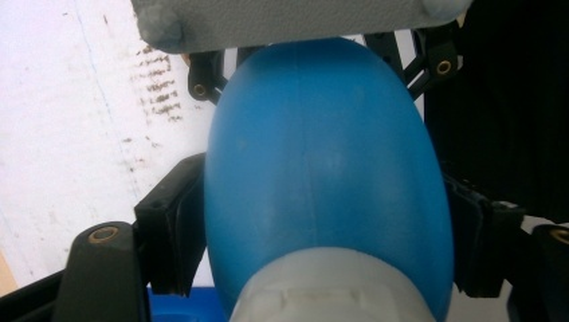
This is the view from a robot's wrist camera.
<question>Which of the blue bottle at (322, 175) or the surface at (75, 197) is the shorter distance from the camera? Use a full sentence.</question>
<answer>In the comparison between the blue bottle at (322, 175) and the surface at (75, 197), the closer to the camera is the blue bottle at (322, 175).</answer>
<question>Could you estimate how far the surface at (325, 188) is from the camera in millimeters? Use a full sentence.</question>
<answer>The surface at (325, 188) is at a depth of 61mm.</answer>
<question>What's the spatial distance between the blue bottle at (322, 175) and the surface at (306, 103) in millimeters? Use a full sentence.</question>
<answer>The Euclidean distance from the blue bottle at (322, 175) to the surface at (306, 103) measures 17mm.</answer>
<question>How much distance separates the camera from the surface at (231, 20) in millimeters? Use a full sentence.</question>
<answer>The camera is separated from the surface at (231, 20) by 70mm.</answer>
<question>Identify whichever of the surface at (454, 105) and the surface at (306, 103) lies farther from the camera. Use a full sentence.</question>
<answer>Ranking the surface at (454, 105) and the surface at (306, 103) by depth, the farther comes out as the surface at (454, 105).</answer>
